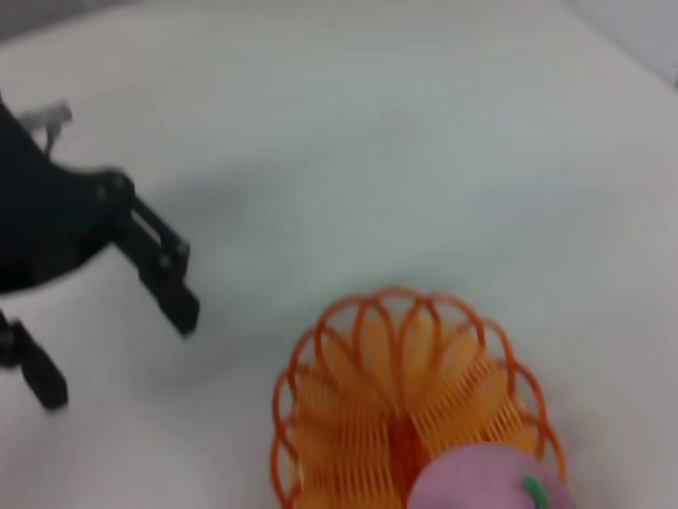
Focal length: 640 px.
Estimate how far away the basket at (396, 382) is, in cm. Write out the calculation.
Real span ≈ 13.7 cm
Edge pixels: (273, 421), (530, 373)
Span in pixels = sqrt((530 - 273)^2 + (421 - 373)^2) = 261 px
Depth = focal length * real span / span in pixels = 640 * 13.7 / 261 = 33.6 cm
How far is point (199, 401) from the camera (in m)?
0.362
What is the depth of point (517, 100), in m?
0.494
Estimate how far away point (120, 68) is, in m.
0.602
